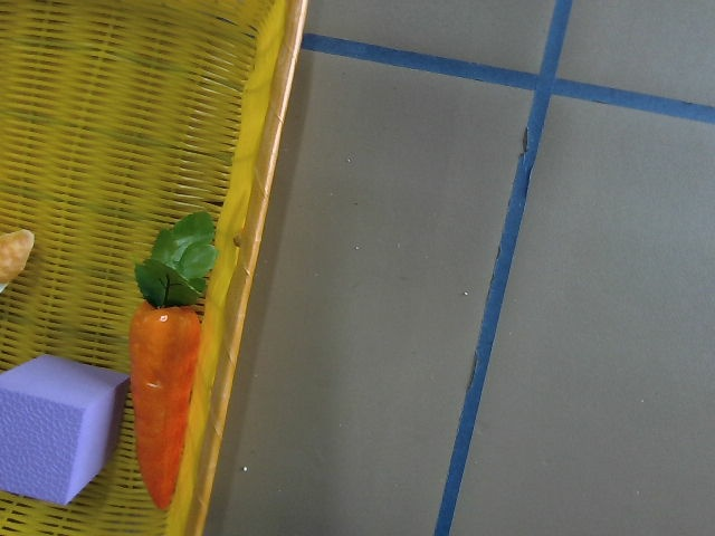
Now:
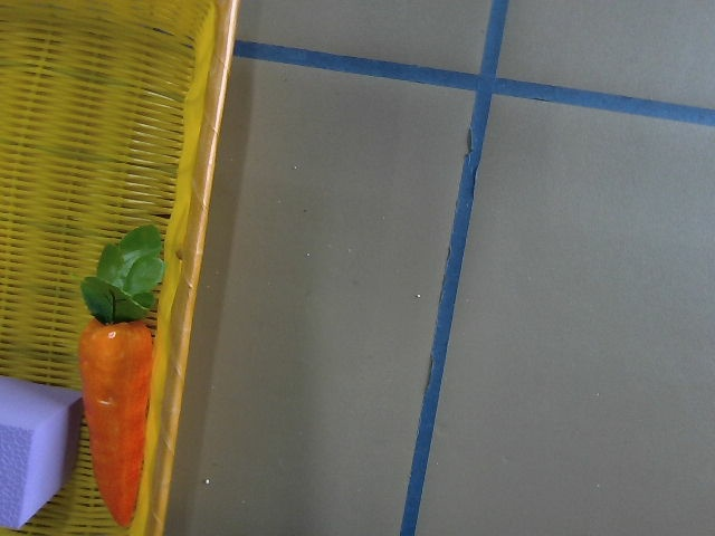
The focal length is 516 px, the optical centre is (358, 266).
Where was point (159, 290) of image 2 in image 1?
[208, 277]
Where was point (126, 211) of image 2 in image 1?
[180, 197]
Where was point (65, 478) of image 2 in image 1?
[107, 458]
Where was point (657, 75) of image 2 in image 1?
out of view
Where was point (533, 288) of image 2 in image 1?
[582, 292]
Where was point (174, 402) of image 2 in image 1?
[225, 387]
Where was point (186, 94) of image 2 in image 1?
[245, 83]
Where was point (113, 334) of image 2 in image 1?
[165, 317]
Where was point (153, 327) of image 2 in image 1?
[201, 313]
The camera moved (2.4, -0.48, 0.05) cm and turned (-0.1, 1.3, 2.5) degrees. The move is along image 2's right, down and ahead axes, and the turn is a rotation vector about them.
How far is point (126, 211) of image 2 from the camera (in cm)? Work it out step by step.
Match in image 1: (180, 197)
Lens distortion: small
Corrected for the turn = (180, 197) rotated by (0.1, -1.3, -2.5) degrees = (164, 204)
Parallax in x = 164 - 126 = 38 px
Pixels from centre = 164 - 358 = -194 px
Depth = (focal length * move right - pixels from centre * move ahead) / parallax = (516 * 2.4 - (-194) * 0.05) / 38 = (1238.4 - (-9.7)) / 38 = 1248.1 / 38 = 32.8 cm
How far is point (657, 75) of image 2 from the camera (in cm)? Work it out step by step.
Match in image 1: out of view, so can't triangulate
Depth: about 32.3 cm
